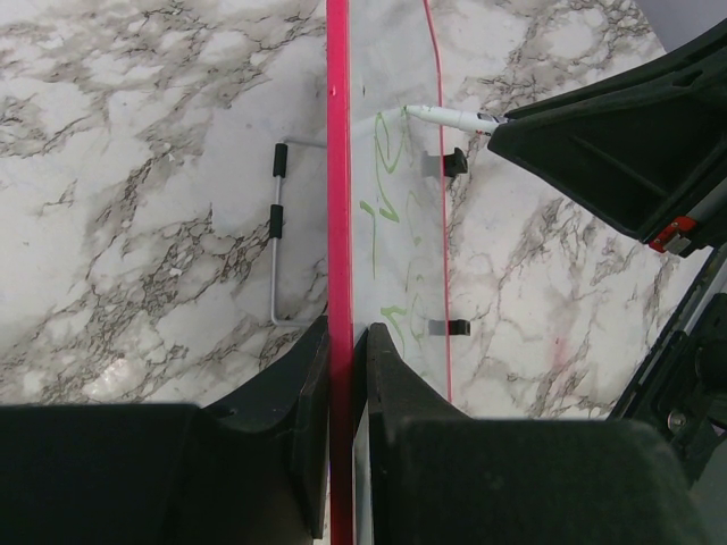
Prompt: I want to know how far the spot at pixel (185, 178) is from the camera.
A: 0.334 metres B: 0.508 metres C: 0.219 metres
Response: A

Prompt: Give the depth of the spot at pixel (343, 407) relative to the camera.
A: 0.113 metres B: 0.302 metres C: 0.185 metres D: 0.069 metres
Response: A

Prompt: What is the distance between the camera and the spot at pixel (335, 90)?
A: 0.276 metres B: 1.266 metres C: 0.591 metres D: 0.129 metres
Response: D

